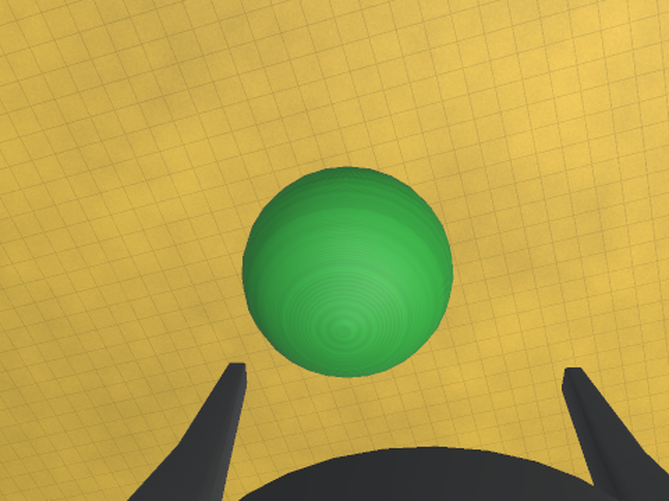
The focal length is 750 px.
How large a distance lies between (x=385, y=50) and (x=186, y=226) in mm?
95

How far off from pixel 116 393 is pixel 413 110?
0.168 metres

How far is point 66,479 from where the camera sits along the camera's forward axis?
1.098 feet

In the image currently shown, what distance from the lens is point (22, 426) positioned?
0.321 meters

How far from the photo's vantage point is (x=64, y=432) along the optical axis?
322 mm

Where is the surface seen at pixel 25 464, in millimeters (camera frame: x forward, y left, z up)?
(331, 134, -93)

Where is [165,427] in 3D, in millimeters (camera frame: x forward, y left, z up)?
(318, 71, -75)

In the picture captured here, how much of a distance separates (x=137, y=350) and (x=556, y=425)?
0.173m

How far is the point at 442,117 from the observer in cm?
24.9

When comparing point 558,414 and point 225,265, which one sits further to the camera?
point 558,414

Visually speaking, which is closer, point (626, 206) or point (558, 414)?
point (626, 206)

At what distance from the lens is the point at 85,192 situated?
10.56 inches

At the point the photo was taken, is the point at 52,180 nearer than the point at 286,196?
No

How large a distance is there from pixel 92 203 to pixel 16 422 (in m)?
0.113

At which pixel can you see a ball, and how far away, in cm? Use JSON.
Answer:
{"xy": [347, 272], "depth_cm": 20.6}

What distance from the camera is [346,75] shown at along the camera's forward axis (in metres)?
0.244

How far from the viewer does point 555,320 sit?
28.4 cm

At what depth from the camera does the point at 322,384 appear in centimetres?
30.4
